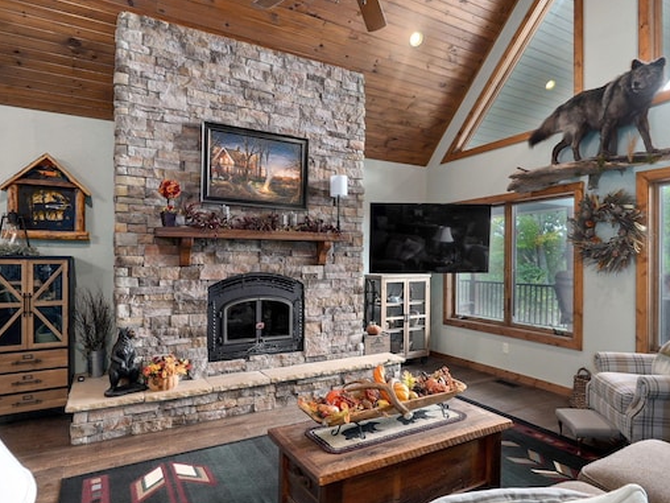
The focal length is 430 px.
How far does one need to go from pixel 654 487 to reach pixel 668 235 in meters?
2.90

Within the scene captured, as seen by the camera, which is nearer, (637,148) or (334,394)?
(334,394)

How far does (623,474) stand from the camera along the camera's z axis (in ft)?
5.54

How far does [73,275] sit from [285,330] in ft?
6.76

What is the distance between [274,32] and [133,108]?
5.00ft

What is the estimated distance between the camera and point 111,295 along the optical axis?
4.46m

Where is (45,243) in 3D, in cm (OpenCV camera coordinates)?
(-278, -7, 427)

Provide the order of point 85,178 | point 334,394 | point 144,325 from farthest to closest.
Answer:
point 85,178, point 144,325, point 334,394

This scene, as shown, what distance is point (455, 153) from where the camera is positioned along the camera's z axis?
5851mm

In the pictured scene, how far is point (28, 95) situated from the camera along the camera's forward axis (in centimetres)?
413

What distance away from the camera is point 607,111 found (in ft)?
12.7

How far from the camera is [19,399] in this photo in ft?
12.1

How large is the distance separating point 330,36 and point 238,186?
183 cm

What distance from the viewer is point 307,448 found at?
6.82 ft

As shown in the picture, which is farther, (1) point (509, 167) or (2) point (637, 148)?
(1) point (509, 167)

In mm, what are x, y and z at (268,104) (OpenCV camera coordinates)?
(-652, -1450, 4318)

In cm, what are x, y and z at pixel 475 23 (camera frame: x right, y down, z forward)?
(160, -258, 482)

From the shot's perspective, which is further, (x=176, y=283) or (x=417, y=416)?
(x=176, y=283)

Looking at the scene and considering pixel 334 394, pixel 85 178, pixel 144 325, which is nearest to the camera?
pixel 334 394

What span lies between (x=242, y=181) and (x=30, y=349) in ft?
7.57

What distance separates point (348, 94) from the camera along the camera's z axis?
15.7ft

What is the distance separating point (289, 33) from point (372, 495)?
4039mm

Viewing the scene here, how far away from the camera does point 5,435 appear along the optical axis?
343 centimetres
